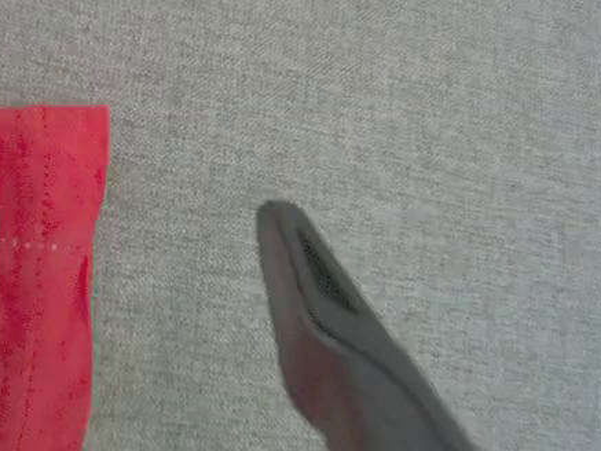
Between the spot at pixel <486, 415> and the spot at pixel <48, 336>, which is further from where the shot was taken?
The spot at pixel <486, 415>.
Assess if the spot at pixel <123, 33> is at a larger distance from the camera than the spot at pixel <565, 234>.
No.
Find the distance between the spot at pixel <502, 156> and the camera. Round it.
7 inches.
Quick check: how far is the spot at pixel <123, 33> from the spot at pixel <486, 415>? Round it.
5 inches.
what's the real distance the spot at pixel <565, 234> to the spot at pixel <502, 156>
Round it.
1 inch.
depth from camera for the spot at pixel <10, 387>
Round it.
5 inches.
